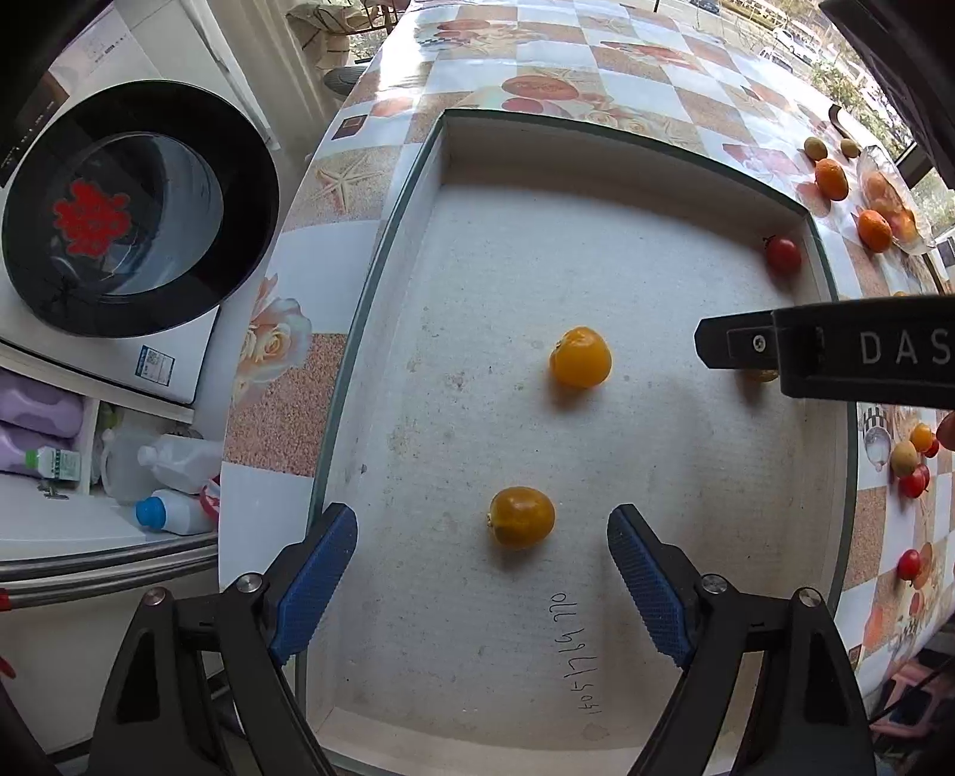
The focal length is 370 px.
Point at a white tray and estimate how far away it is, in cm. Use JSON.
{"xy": [525, 230], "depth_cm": 15.6}
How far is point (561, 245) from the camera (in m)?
0.153
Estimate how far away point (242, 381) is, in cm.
15.3
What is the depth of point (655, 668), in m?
0.113
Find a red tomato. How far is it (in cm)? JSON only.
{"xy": [777, 246], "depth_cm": 13.7}
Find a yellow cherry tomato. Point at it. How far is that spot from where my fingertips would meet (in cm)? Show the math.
Where the fingertips would meet: at (480, 503), depth ≈ 13.1 cm
Yellow cherry tomato: at (582, 359), depth ≈ 12.3 cm
Ahead = object depth − fingertip depth = 12.3 − 13.1 = -0.8 cm
Right of the fingertips ≈ 3.5 cm
Down from the fingertips ≈ -5.1 cm
Straight-line distance = √(ahead² + right² + down²) = √((-0.8)² + 3.5² + (-5.1)²) = 6.2 cm
